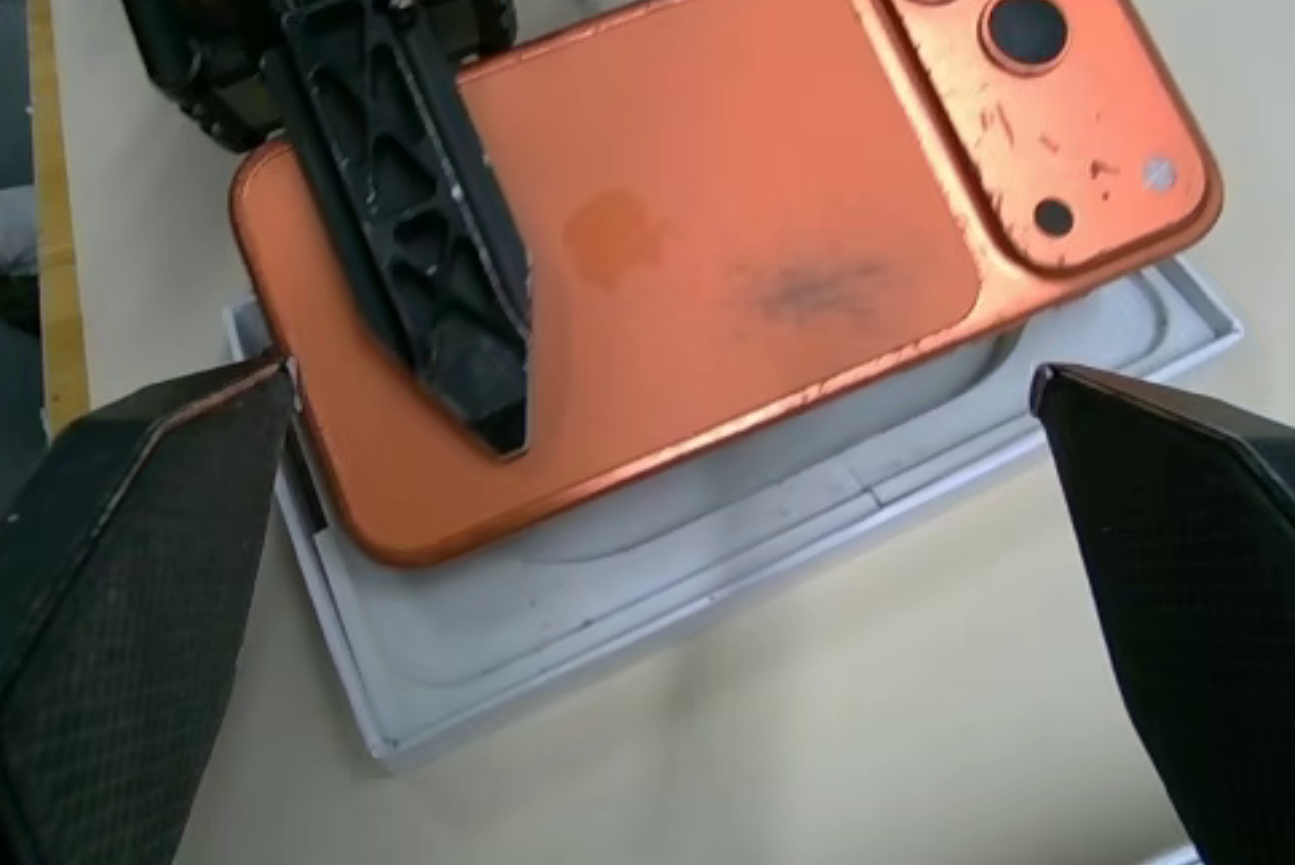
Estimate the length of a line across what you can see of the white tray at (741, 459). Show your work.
Actual size ~ 18.9 cm
Opposite edges: (322, 622), (1202, 281)
Size in the image = sqrt((1202 - 322)**2 + (622 - 281)**2) = 944 px
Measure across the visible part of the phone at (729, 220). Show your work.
Actual size ~ 7.8 cm
Opposite edges: (645, 2), (803, 408)
Size in the image = sqrt((803 - 645)**2 + (408 - 2)**2) = 436 px
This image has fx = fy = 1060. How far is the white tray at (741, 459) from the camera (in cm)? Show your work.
Distance from the camera = focal length * actual size / size in the image = 1060 * 18.9 / 944 = 21.2 cm
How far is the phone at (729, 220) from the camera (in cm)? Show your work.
Distance from the camera = focal length * actual size / size in the image = 1060 * 7.8 / 436 = 19.0 cm
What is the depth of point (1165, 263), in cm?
22.1
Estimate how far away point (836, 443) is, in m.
0.207
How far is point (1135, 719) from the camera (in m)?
0.084
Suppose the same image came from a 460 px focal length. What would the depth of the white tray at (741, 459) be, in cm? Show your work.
Distance from the camera = focal length * actual size / size in the image = 460 * 18.9 / 944 = 9.2 cm
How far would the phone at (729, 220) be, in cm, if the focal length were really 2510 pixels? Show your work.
Distance from the camera = focal length * actual size / size in the image = 2510 * 7.8 / 436 = 44.9 cm
